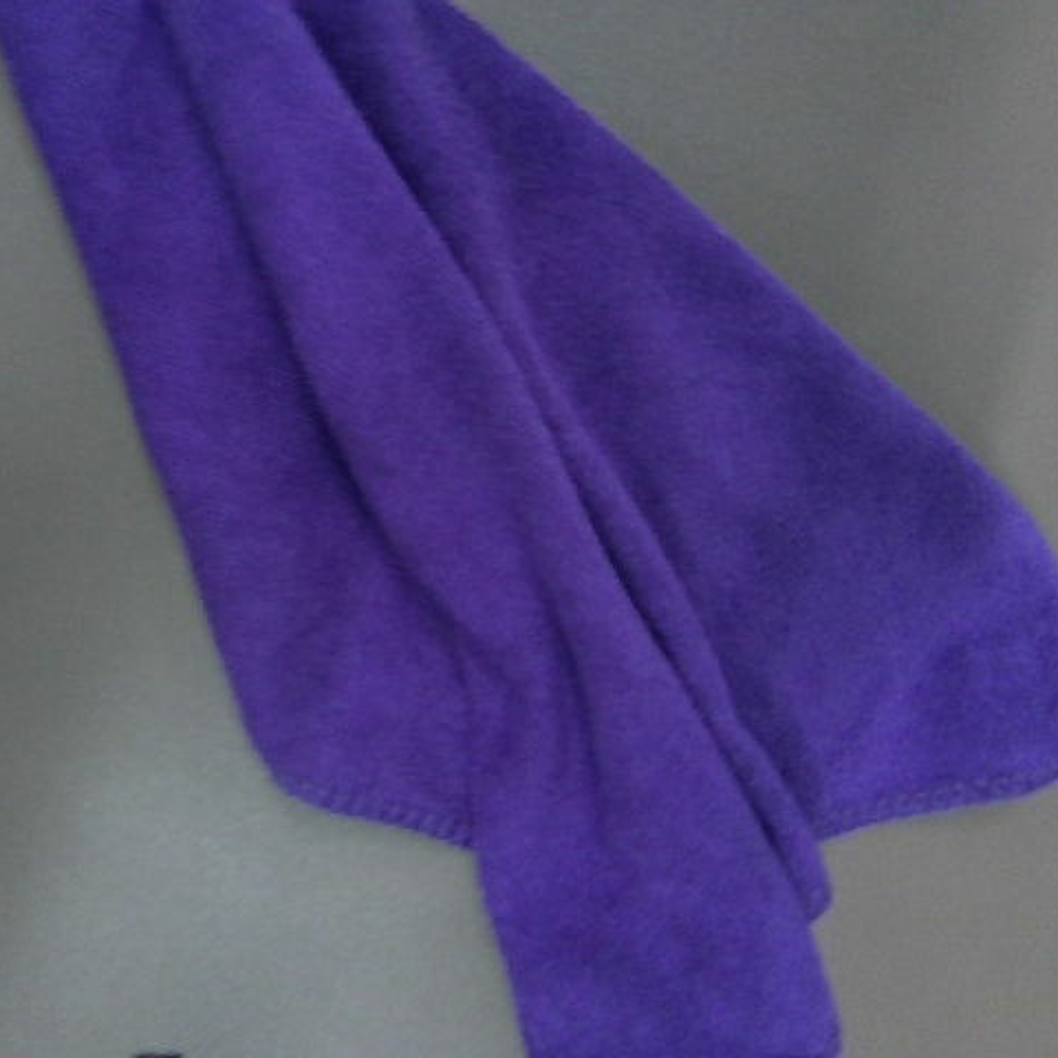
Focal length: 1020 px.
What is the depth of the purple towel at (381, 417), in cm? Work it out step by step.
Real size: about 22.5 cm
Edge pixels: (14, 83), (837, 832)
Size in pixels = sqrt((837 - 14)^2 + (832 - 83)^2) = 1113 px
Distance from the camera = focal length * real size / size in pixels = 1020 * 22.5 / 1113 = 20.6 cm
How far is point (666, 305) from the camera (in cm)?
19.8
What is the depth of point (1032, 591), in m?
0.204
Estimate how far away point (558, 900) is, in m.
0.210
